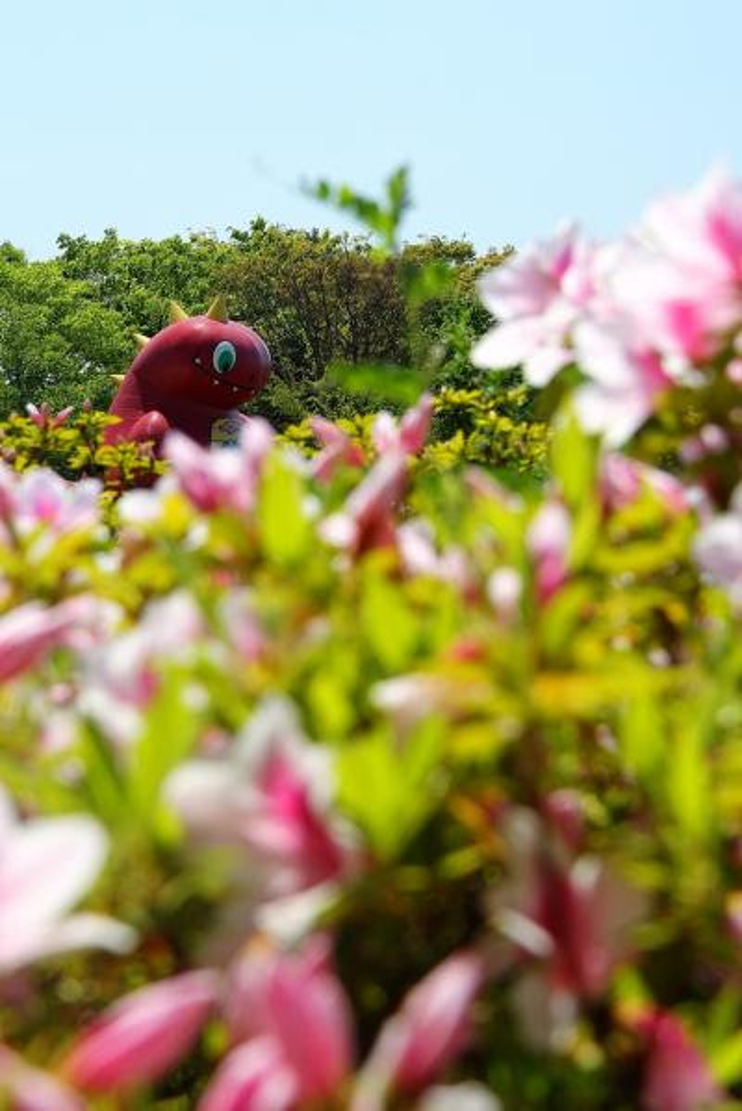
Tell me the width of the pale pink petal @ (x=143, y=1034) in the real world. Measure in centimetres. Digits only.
1.9
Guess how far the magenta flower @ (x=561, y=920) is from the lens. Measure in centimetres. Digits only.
57.2
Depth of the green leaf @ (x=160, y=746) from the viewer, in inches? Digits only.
21.7
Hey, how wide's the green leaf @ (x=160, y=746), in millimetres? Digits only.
13
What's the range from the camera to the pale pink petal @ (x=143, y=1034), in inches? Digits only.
20.8
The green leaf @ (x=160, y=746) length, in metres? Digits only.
0.035
